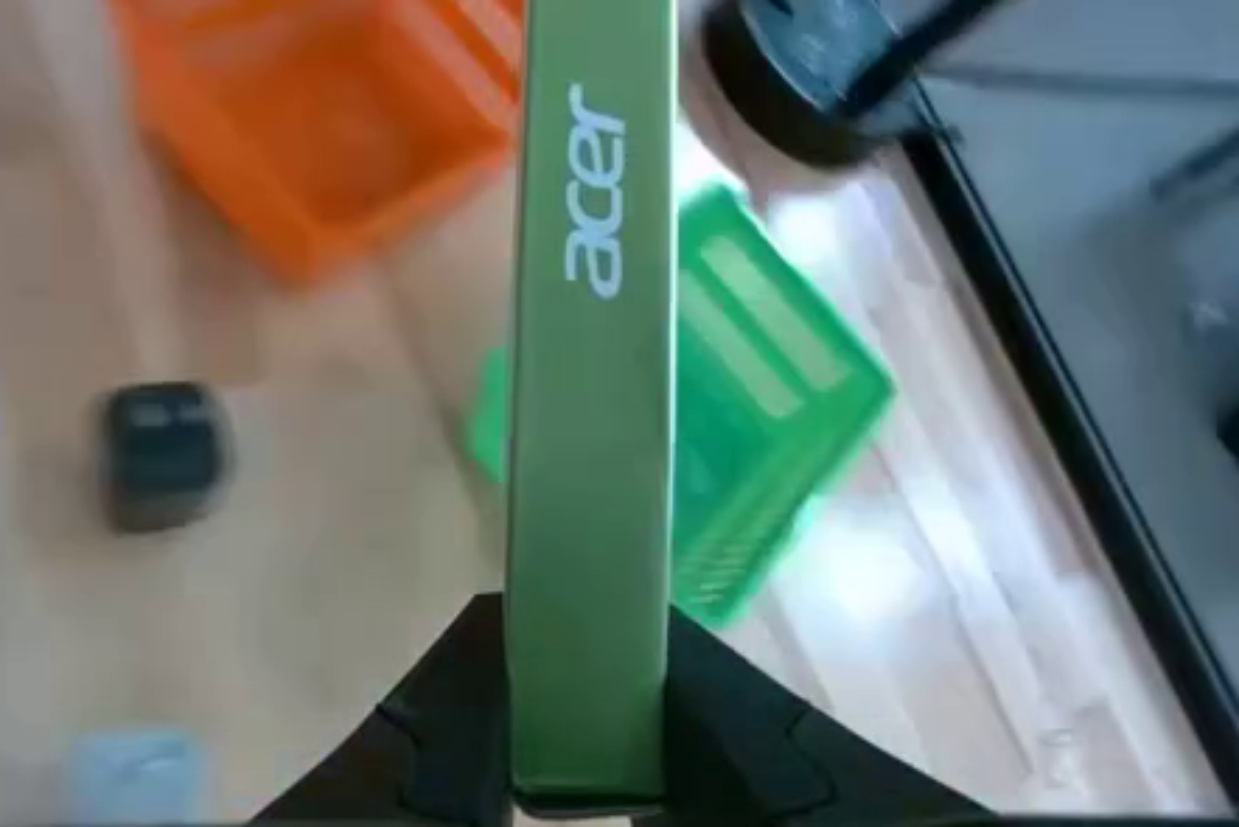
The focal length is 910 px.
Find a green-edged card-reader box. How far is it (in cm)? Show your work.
Pixel: (595, 194)
Edge pixels: (513, 397), (670, 401)
Size in pixels = sqrt((670 - 513)**2 + (401 - 397)**2) = 157 px
True size ~ 1.5 cm
Distance from the camera = focal length * true size / size in pixels = 910 * 1.5 / 157 = 8.7 cm
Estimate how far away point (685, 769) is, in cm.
7.6
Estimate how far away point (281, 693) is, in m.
0.281
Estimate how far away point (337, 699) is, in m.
0.288
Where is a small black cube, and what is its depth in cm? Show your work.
Pixel: (158, 419)
Edge pixels: (161, 385), (168, 528)
Size in pixels = sqrt((168 - 161)**2 + (528 - 385)**2) = 143 px
True size ~ 4.3 cm
Distance from the camera = focal length * true size / size in pixels = 910 * 4.3 / 143 = 27.4 cm
